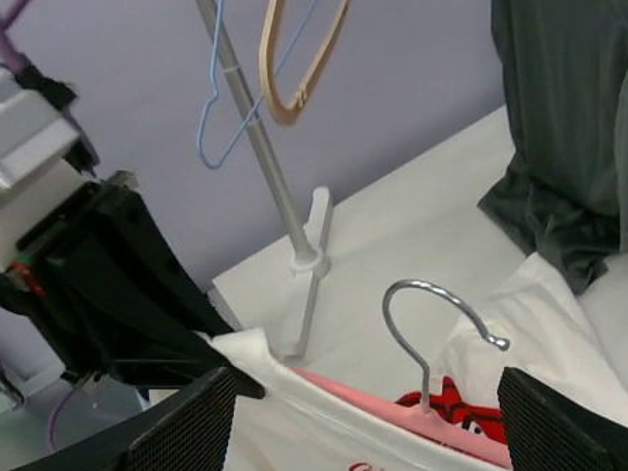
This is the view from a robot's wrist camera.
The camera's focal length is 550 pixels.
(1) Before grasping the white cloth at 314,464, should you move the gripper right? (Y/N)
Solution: N.
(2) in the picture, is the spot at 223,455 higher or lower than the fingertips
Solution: Lower.
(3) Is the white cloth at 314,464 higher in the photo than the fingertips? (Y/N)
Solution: N.
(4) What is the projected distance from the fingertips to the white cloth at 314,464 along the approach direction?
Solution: 0.058 m.
